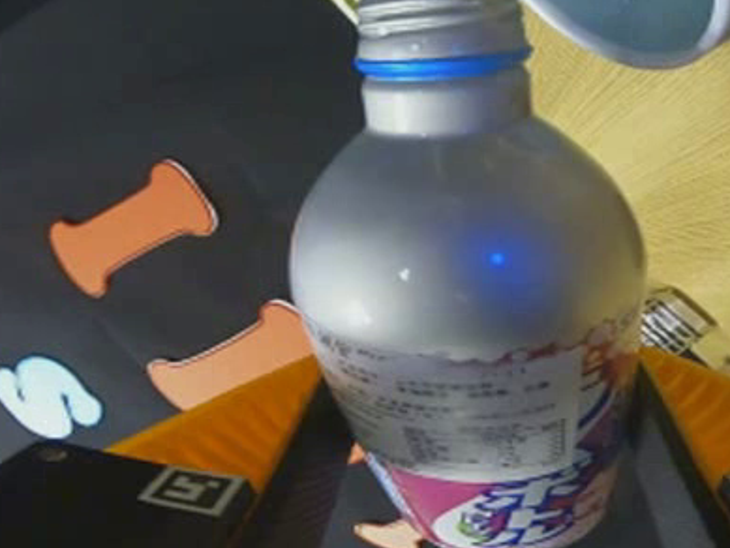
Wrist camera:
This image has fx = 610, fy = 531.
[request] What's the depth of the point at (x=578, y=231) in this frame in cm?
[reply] 8.9 cm
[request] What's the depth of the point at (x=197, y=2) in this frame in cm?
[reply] 65.0 cm
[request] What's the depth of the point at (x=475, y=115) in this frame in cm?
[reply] 8.9 cm
